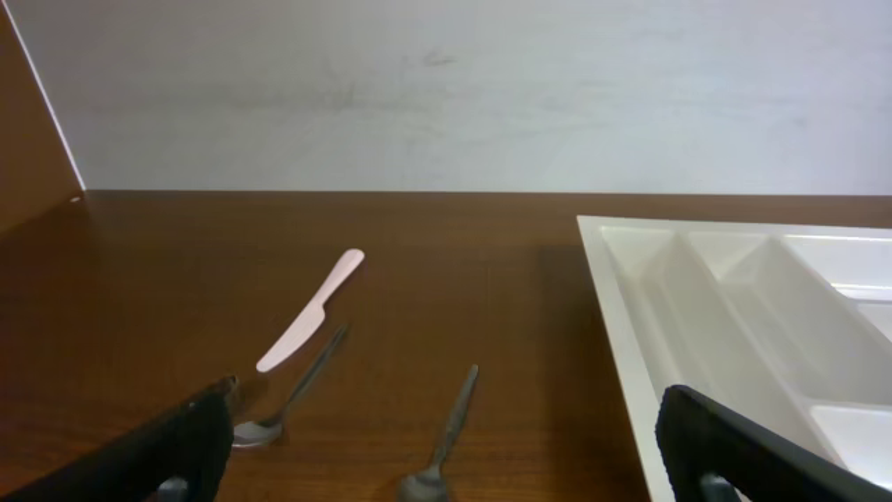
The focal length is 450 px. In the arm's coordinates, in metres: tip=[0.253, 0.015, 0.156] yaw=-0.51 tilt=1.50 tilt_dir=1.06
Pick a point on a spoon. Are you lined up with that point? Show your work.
Spoon: at (416, 481)
Where the gripper would land, going straight down: below the image
Gap right in the image ≈ -0.018 m
Gap up in the image ≈ 0.091 m
Image right, in the arm's axes = (cos(yaw), sin(yaw)) = (cos(-0.51), sin(-0.51)) = (0.873, -0.488)
Image up, in the arm's axes = (-sin(yaw), cos(yaw)) = (0.488, 0.873)
Move = gap right × image right + gap up × image up = -0.018 × (0.873, -0.488) + 0.091 × (0.488, 0.873) = (0.029, 0.088) m
Target = tip + move = (0.253, 0.015) + (0.029, 0.088) = (0.282, 0.103) m
Length of the move = √(0.029² + 0.088²) = 0.093 m
Lined up (within 0.02 m)? 0.093 ≥ 0.02, so no
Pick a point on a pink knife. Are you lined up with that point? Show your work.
Pink knife: at (311, 318)
Where the gripper would land, going straight down: below the image
Gap right in the image ≈ -0.115 m
Gap up in the image ≈ 0.236 m
Image right, in the arm's axes = (cos(yaw), sin(yaw)) = (cos(-0.51), sin(-0.51)) = (0.873, -0.488)
Image up, in the arm's axes = (-sin(yaw), cos(yaw)) = (0.488, 0.873)
Move = gap right × image right + gap up × image up = -0.115 × (0.873, -0.488) + 0.236 × (0.488, 0.873) = (0.015, 0.262) m
Target = tip + move = (0.253, 0.015) + (0.015, 0.262) = (0.268, 0.277) m
Length of the move = √(0.015² + 0.262²) = 0.262 m
Lined up (within 0.02 m)? 0.262 ≥ 0.02, so no
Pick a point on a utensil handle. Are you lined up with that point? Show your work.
Utensil handle: at (351, 258)
Where the gripper would land, going straight down: below the image
Gap right in the image ≈ -0.097 m
Gap up in the image ≈ 0.329 m
Image right, in the arm's axes = (cos(yaw), sin(yaw)) = (cos(-0.51), sin(-0.51)) = (0.873, -0.488)
Image up, in the arm's axes = (-sin(yaw), cos(yaw)) = (0.488, 0.873)
Move = gap right × image right + gap up × image up = -0.097 × (0.873, -0.488) + 0.329 × (0.488, 0.873) = (0.076, 0.335) m
Target = tip + move = (0.253, 0.015) + (0.076, 0.335) = (0.329, 0.350) m
Length of the move = √(0.076² + 0.335²) = 0.344 m
Lined up (within 0.02 m)? 0.344 ≥ 0.02, so no
